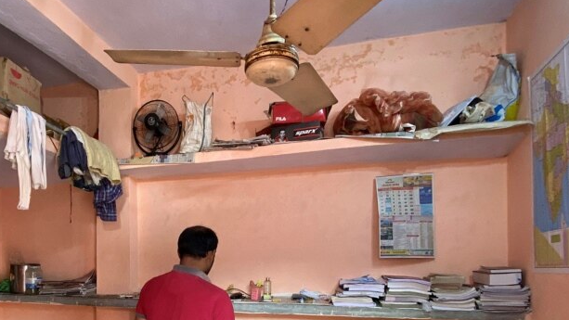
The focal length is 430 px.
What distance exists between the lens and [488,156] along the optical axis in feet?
9.73

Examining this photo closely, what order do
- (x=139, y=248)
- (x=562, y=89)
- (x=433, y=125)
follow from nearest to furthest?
(x=562, y=89) → (x=433, y=125) → (x=139, y=248)

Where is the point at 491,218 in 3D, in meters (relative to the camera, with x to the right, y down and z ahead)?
(1.27, 0.37, 2.95)

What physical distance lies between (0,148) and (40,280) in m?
1.46

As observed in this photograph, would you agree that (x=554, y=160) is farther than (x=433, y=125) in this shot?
No

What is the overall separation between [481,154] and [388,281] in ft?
3.24

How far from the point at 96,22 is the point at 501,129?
239cm

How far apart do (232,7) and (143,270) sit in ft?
6.79

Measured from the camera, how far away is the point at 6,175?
116 inches

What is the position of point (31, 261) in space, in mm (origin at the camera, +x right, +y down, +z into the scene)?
(-2206, 883, 3360)

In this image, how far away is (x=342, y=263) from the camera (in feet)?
9.99

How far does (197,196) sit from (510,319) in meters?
2.08

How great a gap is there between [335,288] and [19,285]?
99.3 inches

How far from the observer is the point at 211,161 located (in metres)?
2.87

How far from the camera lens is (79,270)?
3.29 m

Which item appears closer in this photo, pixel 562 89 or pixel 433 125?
pixel 562 89

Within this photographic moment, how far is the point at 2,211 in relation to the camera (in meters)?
3.43

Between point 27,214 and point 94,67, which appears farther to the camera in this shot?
point 27,214

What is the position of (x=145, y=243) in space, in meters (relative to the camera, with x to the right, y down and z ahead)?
(-1.12, 0.67, 3.24)

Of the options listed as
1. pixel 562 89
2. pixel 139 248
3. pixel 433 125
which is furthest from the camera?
pixel 139 248

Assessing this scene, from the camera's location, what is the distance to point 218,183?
3.22 meters

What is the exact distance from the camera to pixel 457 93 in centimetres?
304

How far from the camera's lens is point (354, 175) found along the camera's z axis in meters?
3.11
